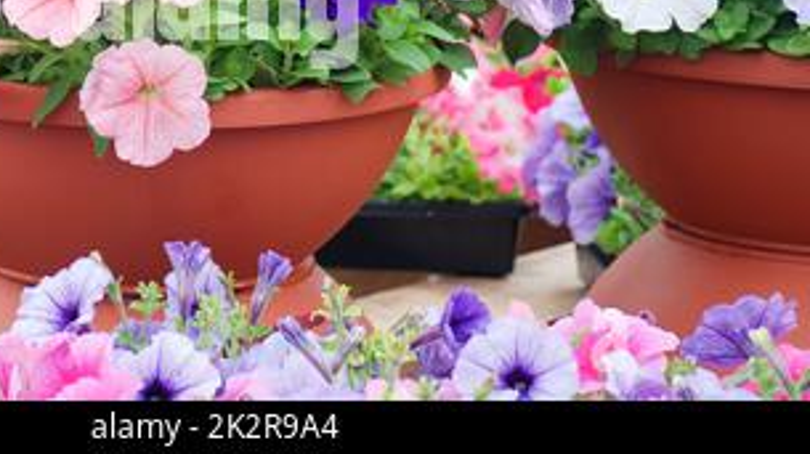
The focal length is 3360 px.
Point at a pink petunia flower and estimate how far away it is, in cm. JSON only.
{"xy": [147, 102], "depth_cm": 186.3}
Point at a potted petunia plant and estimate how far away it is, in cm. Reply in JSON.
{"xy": [155, 3], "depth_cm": 187.2}
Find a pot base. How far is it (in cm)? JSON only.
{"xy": [3, 293], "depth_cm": 203.9}
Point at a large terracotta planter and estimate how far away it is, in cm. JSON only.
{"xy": [128, 205], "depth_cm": 193.4}
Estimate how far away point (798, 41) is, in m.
1.994
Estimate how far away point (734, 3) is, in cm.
201.1
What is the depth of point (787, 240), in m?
2.092
